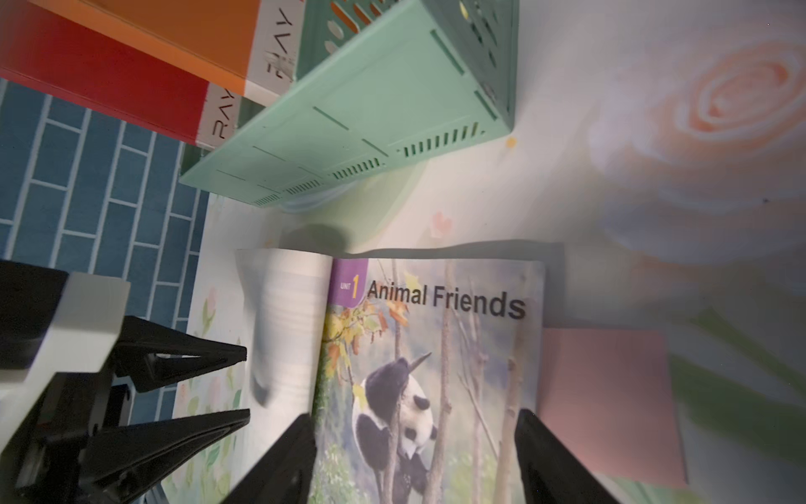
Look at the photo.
[request] Measured against the book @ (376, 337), does the pink sticky note sit left or right in the frame?
[reply] Right
[request] Tell me whether the book has to head closer to the camera or farther from the camera to reach the pink sticky note.
[reply] Closer
